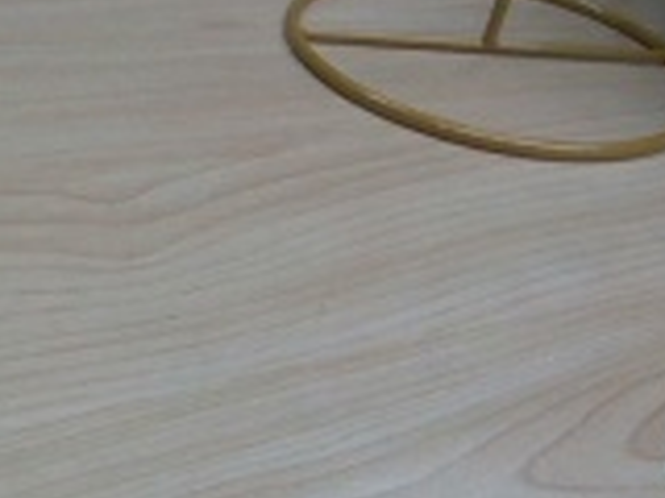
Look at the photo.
Does point (396, 300) fall at a range of less than 0.11 meters from the camera? (Y/N)
Answer:
N
Distance, point (251, 309) to point (122, 259)? Measure in meters.
Answer:
about 0.04 meters
how far is it point (500, 68) to point (529, 346)
Measure in meters.
Answer:
about 0.16 meters
What's the distance to point (500, 68) from the camera position? Measure in meters.
Answer:
about 0.37 meters
I'm checking: point (525, 56) further than 0.2 meters from the camera? (Y/N)
Answer:
Y
